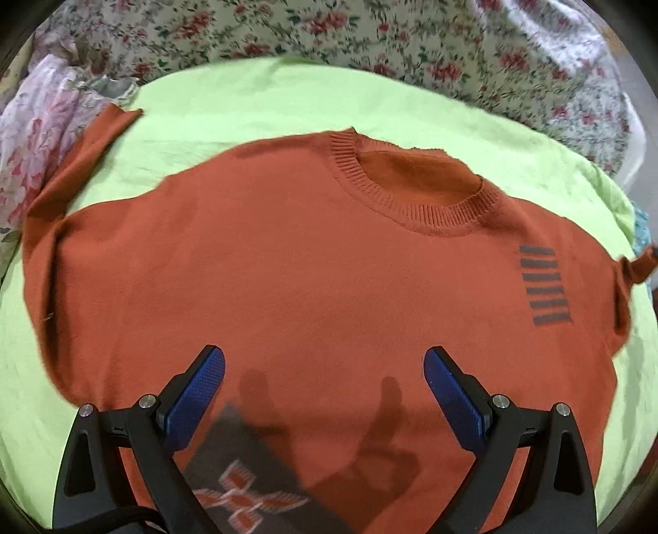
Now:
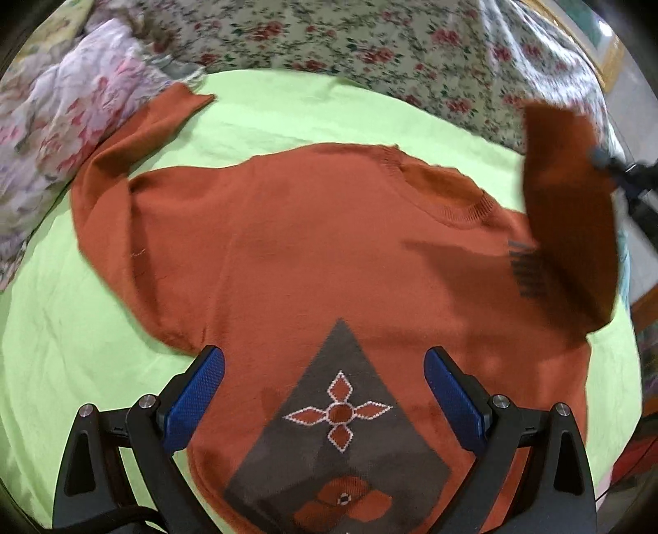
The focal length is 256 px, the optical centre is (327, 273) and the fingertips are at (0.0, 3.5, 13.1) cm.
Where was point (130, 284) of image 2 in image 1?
[44, 351]
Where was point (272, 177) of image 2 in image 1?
[186, 198]
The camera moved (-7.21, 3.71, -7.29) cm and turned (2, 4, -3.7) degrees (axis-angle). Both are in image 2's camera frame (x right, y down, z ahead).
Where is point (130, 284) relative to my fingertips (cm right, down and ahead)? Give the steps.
In image 1: (44, 351)
Lens distortion: too large to triangulate
Depth by eye ≈ 14.5 cm
Right of the camera ≈ -14.3 cm
Down from the camera ≈ 0.8 cm
Offset = (right, down, depth) - fingertips = (-14.3, 0.8, 14.5) - (0.0, 3.5, 13.1) = (-14.3, -2.7, 1.4) cm
Between the fingers? no
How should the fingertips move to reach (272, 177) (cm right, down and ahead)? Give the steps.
In image 1: (186, 198)
Lens distortion: too large to triangulate
Depth by eye ≈ 24.0 cm
Right of the camera ≈ -5.5 cm
Down from the camera ≈ -9.7 cm
Offset = (right, down, depth) - fingertips = (-5.5, -9.7, 24.0) - (0.0, 3.5, 13.1) = (-5.5, -13.2, 10.9) cm
Between the fingers? no
